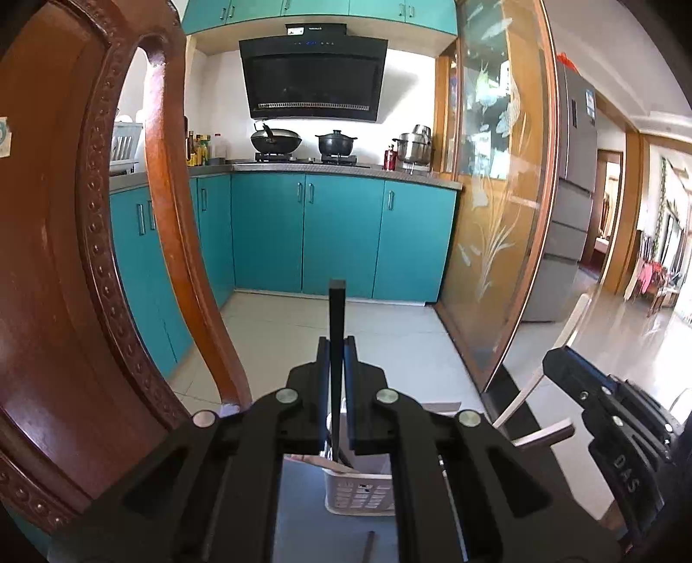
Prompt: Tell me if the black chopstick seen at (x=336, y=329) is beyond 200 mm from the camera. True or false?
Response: false

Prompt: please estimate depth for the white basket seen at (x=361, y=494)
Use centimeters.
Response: approximately 18.7 cm

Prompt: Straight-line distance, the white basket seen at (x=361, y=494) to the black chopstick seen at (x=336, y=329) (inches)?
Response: approximately 7.9 in

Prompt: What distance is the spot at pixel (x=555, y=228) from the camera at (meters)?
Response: approximately 1.130 m

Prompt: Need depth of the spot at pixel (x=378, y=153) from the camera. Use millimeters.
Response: approximately 1632 mm

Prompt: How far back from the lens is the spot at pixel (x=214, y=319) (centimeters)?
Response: approximately 25.1 cm

